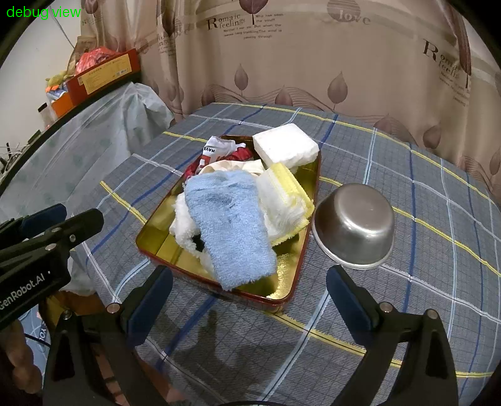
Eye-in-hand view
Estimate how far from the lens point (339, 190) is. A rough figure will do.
~225 millimetres
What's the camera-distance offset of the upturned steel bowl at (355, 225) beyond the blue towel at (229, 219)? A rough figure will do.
~29 millimetres
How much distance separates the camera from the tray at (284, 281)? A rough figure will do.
~198 millimetres
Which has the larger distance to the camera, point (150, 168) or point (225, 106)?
point (225, 106)
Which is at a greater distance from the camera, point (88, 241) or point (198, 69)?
point (198, 69)
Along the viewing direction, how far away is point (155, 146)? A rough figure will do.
~426 millimetres
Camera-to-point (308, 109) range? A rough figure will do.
~454 millimetres
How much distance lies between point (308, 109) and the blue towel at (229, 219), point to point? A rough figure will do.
~444 millimetres
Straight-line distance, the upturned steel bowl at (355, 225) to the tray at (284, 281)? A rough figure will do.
~101 millimetres
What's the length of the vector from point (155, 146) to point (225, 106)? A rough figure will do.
~255 millimetres
